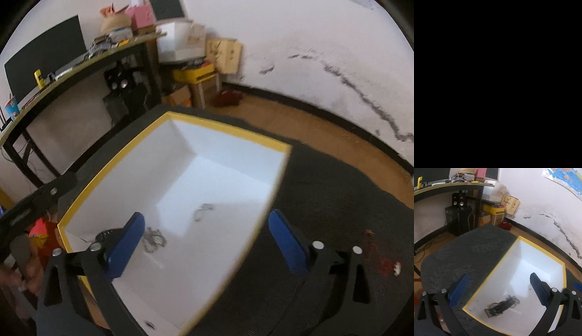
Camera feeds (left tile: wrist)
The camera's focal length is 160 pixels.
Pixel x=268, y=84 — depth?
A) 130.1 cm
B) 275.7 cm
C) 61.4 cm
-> A) 130.1 cm
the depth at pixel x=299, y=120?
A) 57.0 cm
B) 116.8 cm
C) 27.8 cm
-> B) 116.8 cm
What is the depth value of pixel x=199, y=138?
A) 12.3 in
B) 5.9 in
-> A) 12.3 in
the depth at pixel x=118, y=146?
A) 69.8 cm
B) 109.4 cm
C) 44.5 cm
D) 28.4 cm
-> C) 44.5 cm
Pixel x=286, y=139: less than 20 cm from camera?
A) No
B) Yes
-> A) No
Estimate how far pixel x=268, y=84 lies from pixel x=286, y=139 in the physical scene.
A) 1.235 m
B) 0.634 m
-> A) 1.235 m
